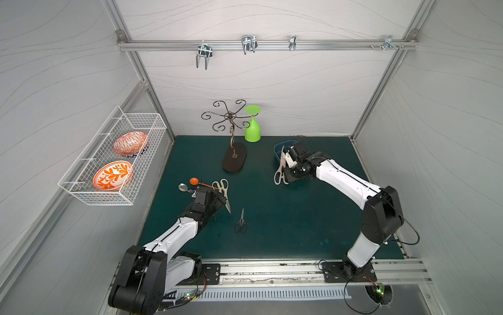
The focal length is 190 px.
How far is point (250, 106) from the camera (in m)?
0.91
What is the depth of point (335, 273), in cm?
75.0
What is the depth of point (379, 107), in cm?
102.9
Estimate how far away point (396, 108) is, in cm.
90.9
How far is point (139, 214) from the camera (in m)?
0.92
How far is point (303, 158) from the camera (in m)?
0.69
